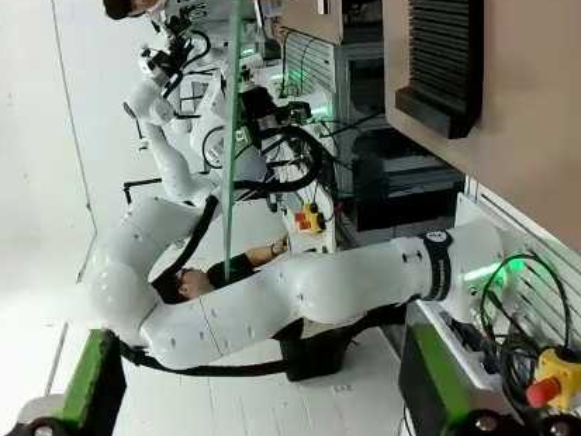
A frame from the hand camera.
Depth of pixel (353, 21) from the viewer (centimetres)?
169.1cm
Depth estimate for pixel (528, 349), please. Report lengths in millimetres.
777mm
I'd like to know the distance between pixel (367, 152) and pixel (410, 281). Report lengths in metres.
1.300m
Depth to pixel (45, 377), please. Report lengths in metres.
3.354m
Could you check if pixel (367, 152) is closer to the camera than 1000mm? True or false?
false
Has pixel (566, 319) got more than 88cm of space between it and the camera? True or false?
false
